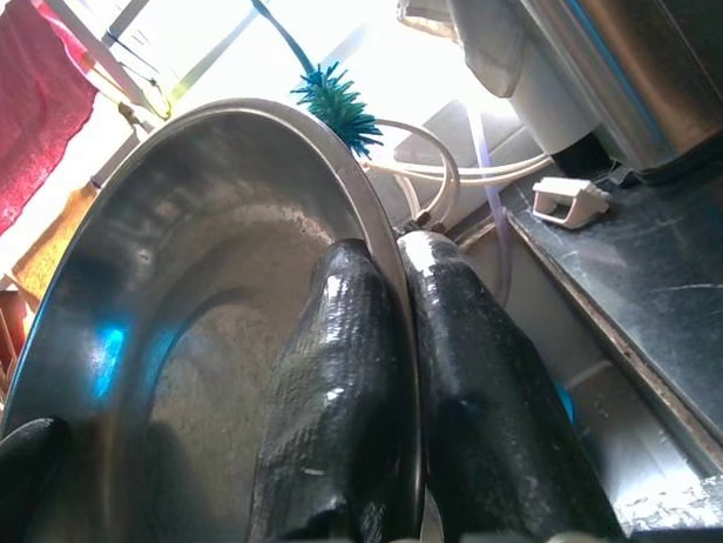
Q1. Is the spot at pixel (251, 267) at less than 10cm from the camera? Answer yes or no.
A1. No.

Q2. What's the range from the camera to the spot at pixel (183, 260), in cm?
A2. Its depth is about 19.1cm.

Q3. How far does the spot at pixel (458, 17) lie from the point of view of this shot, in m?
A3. About 0.353m from the camera.

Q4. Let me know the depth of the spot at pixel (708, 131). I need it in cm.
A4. Estimated at 26.4cm.

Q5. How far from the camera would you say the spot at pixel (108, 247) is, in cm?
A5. Around 19.2cm.

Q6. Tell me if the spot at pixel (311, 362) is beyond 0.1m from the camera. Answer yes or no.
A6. No.

